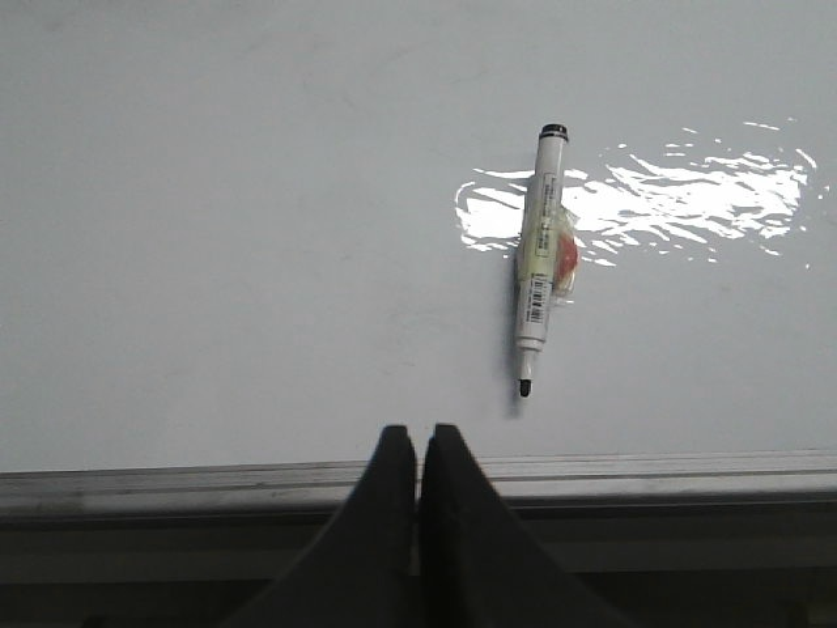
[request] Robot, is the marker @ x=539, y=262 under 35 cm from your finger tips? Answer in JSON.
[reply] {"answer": true}
